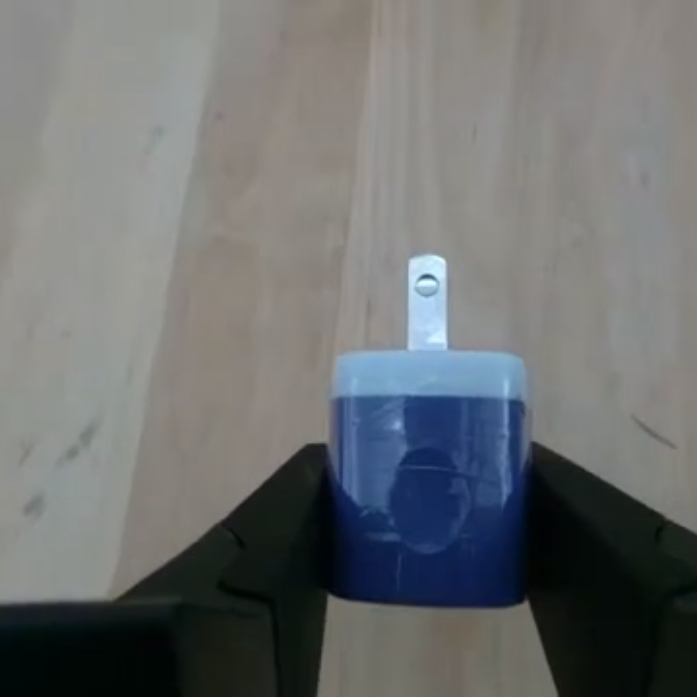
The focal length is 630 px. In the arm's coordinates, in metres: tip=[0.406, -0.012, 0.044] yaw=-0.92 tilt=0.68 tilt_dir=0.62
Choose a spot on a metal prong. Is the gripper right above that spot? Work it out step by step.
Metal prong: pixel (428, 312)
Spot straight below the gripper: (415, 465)
Offset right in the picture ~ 0.000 m
Offset up in the picture ~ 0.020 m
Picture right, in the arm's axes = (cos(yaw), sin(yaw)) = (cos(-0.92), sin(-0.92)) = (0.606, -0.796)
Picture up, in the arm's axes = (-sin(yaw), cos(yaw)) = (0.796, 0.606)
Move = offset right * picture right + offset up * picture up = 0.000 * (0.606, -0.796) + 0.020 * (0.796, 0.606) = (0.016, 0.012) m
Goal = tip + move = (0.406, -0.012) + (0.016, 0.012) = (0.422, 0.000) m
Distance to move = sqrt(0.016**2 + 0.012**2) = 0.02000 m
Lined up (within 0.02 m)? 0.02000 >= 0.02, so no
